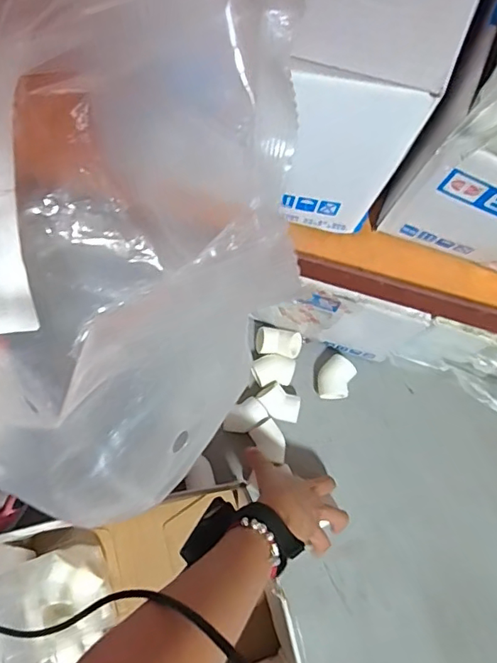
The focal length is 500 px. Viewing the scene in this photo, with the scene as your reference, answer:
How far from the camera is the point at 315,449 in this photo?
65.7 centimetres

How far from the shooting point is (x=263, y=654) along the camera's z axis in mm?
560

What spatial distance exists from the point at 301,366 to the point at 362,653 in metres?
0.339

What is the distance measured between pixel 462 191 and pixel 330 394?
375 millimetres

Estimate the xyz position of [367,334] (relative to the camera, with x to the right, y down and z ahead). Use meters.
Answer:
(0.130, 0.005, 0.621)

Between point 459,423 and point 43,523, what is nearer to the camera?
point 43,523

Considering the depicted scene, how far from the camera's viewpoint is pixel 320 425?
66.3cm

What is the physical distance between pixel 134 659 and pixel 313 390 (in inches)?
17.19

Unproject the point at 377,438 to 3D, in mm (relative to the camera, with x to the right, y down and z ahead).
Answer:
(155, 138, 681)

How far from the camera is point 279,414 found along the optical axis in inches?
25.09

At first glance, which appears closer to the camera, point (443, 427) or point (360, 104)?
point (360, 104)

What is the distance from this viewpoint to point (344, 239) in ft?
1.275

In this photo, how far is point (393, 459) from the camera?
0.680m

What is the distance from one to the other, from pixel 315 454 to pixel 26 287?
54.6 centimetres

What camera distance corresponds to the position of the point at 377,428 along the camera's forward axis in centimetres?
68.3

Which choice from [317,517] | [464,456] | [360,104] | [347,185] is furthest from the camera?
[464,456]

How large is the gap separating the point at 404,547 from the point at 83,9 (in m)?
0.665

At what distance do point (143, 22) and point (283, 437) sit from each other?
0.540m

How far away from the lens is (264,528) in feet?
1.351

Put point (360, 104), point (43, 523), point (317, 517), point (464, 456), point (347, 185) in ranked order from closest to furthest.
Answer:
point (360, 104) → point (347, 185) → point (43, 523) → point (317, 517) → point (464, 456)

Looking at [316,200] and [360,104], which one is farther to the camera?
[316,200]

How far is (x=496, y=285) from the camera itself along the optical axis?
1.258ft

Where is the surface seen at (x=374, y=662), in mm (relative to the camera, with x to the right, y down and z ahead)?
(135, 378, 599)
